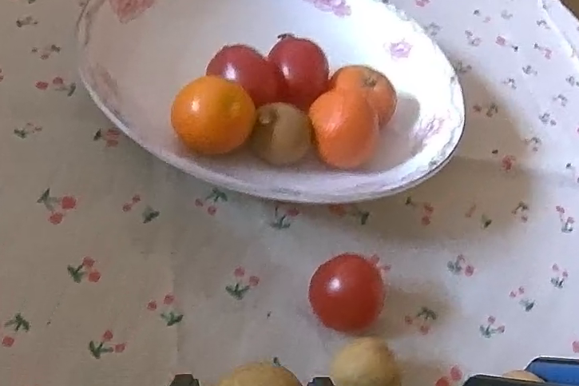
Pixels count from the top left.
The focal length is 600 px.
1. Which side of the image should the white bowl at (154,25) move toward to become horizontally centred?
Right
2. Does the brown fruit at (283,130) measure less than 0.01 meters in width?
No
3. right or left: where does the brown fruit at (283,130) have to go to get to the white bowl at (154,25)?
Left
